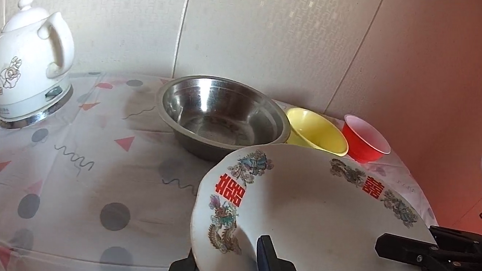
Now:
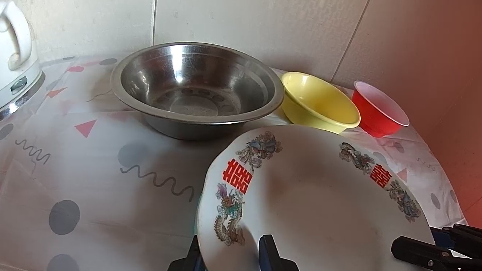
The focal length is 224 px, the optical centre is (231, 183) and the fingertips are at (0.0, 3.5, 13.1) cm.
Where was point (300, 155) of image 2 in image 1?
[292, 172]
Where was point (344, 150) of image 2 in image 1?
[335, 166]
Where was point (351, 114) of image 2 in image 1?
[340, 144]
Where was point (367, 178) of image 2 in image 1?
[360, 191]
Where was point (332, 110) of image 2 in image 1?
[325, 141]
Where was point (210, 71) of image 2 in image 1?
[231, 105]
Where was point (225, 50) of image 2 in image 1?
[246, 88]
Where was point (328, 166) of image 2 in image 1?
[320, 182]
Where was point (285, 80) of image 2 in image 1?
[289, 114]
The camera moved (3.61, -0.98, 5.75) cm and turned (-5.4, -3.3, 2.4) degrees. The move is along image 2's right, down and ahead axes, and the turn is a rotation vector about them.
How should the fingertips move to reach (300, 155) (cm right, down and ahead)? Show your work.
Match in image 1: (292, 172)
Lens distortion: small
Corrected for the turn = (292, 172) rotated by (5.4, 3.3, -2.4) degrees = (306, 147)
Disparity in y = 147 − 155 = -8 px, too small to triangulate
Estimated depth ≈ 18.7 cm
Right of the camera ≈ 6.0 cm
Down from the camera ≈ -2.4 cm
From the fingertips = (right, down, depth) − fingertips = (6.0, -2.4, 18.7) − (0.0, 3.5, 13.1) = (6.0, -5.9, 5.6) cm
Between the fingers? no
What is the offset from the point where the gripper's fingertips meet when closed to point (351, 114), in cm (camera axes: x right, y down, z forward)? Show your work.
Match in image 1: (340, 144)
Lens distortion: too large to triangulate
Estimated depth ≈ 26.2 cm
Right of the camera ≈ 16.2 cm
Down from the camera ≈ -9.4 cm
From the fingertips = (right, down, depth) − fingertips = (16.2, -9.4, 26.2) − (0.0, 3.5, 13.1) = (16.2, -12.9, 13.1) cm
Between the fingers? no
